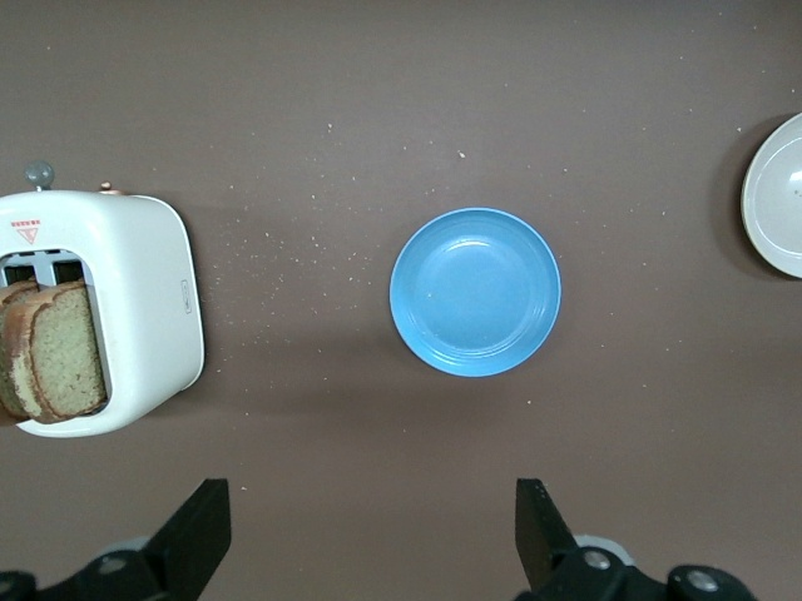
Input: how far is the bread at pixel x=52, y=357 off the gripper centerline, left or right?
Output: My estimate is 26.8 cm to the left.
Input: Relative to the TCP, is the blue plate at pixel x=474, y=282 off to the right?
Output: Yes.
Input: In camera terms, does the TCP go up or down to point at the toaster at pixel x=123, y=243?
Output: Up, in its own frame.
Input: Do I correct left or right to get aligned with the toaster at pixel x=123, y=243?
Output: Left, I think.
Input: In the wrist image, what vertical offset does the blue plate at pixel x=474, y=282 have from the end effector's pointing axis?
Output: Moving 5.4 cm up aligns it.
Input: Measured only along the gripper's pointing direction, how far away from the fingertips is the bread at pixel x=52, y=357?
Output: 21.5 cm.
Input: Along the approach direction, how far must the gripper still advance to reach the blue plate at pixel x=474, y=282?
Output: 41.8 cm ahead.
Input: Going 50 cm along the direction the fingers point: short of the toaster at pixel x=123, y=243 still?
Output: No.
